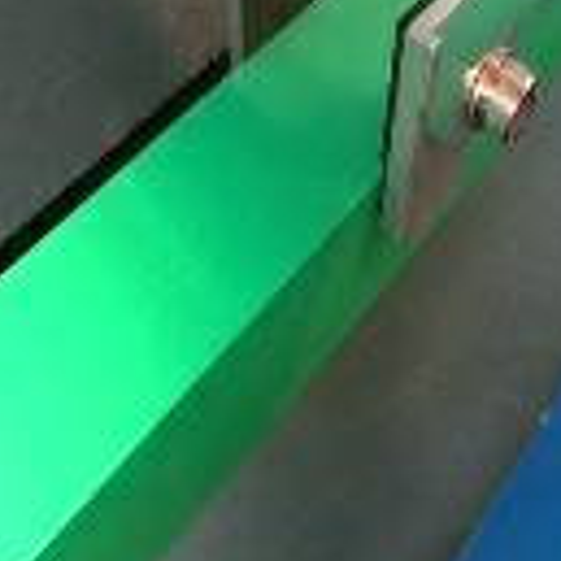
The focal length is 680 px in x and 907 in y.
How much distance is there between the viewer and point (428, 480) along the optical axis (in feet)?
0.47

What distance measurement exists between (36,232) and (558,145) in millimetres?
138

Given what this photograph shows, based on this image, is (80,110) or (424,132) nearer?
(424,132)

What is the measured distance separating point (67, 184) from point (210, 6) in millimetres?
54

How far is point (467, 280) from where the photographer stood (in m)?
0.17

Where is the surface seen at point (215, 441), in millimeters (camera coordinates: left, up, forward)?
(12, -22, 128)

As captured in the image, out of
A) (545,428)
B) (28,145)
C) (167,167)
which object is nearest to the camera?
(545,428)

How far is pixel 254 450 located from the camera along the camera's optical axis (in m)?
0.15

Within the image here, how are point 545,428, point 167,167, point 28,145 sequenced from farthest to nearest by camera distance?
point 28,145, point 167,167, point 545,428

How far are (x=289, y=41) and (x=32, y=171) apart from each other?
0.212 ft

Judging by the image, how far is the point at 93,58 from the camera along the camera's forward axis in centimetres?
16.7

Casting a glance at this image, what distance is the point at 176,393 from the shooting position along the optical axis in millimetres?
111

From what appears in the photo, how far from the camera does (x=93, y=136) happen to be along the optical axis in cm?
16.8

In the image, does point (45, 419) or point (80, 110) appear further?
point (80, 110)

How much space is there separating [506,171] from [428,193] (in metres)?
0.06

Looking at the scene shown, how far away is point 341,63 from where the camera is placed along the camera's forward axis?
0.469 feet

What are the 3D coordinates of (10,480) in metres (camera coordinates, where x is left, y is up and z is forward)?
(0.041, -0.023, 0.105)

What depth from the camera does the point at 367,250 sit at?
139 millimetres

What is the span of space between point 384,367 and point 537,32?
0.07m

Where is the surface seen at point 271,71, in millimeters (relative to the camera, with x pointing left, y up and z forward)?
(2, 33, 141)

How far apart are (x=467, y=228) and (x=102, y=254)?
0.09 m

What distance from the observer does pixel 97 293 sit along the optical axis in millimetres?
118

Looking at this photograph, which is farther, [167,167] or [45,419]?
[167,167]
